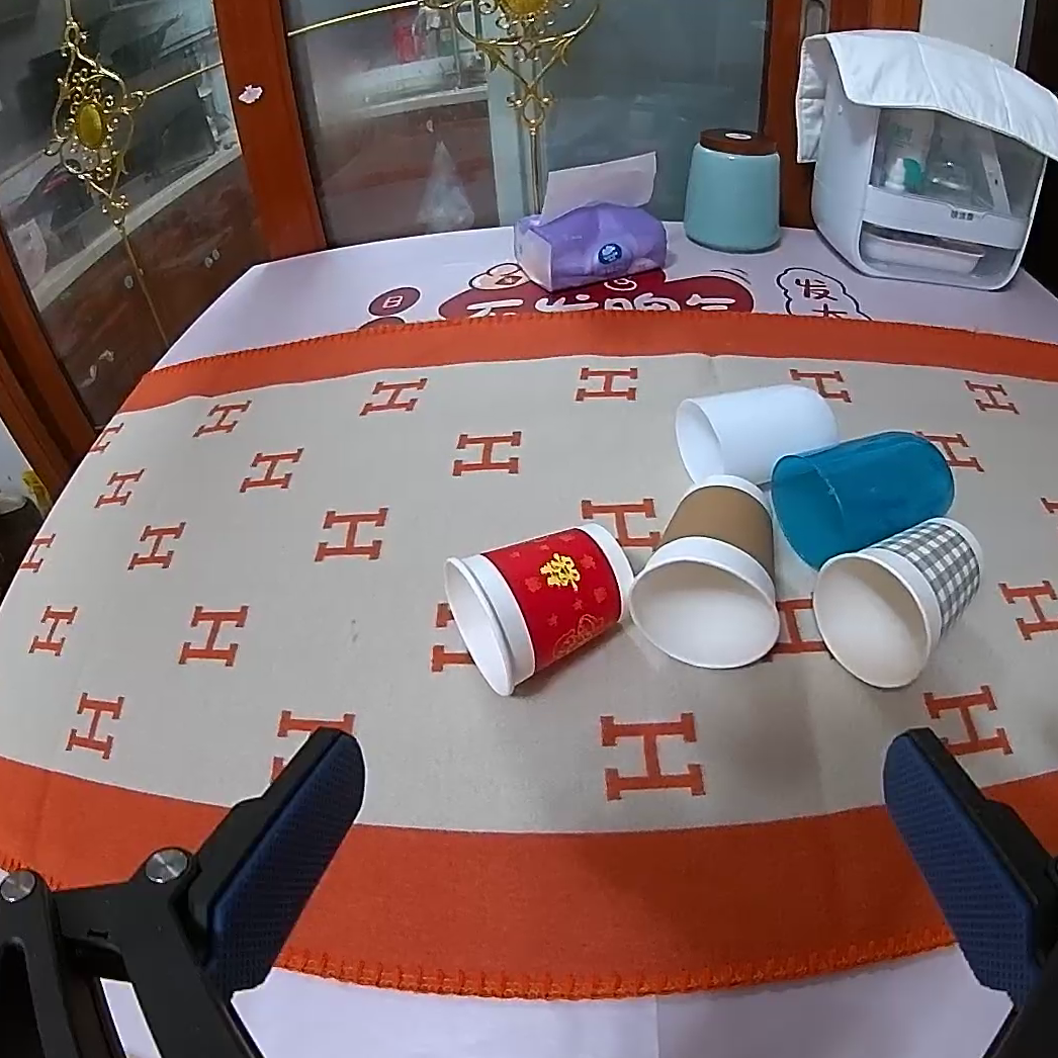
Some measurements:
Moving at the same steady speed straight from the camera, which could the gripper reach last, the brown cup at (x=711, y=564) or the purple tissue pack?
the purple tissue pack
To centre the orange-and-beige cloth at (x=216, y=530), which direction would be counterproductive to pan, left or right?
right
If a visual-servo error is the teal canister's pixel position minus the grey checked cup at (x=904, y=596)'s, does the x part of that error point right or left?
left
From the camera's view, the grey checked cup at (x=904, y=596) is on which side of the red cup at (x=545, y=603): left or right?
right
With y measured upward from the image's bottom edge, is the y of the white cup at (x=758, y=429) greater than the y of the teal canister?
no
Should someone behind the camera, looking the same way, grab the blue plastic cup at (x=864, y=492) with their left or right hand if they want to reach across their body?
left
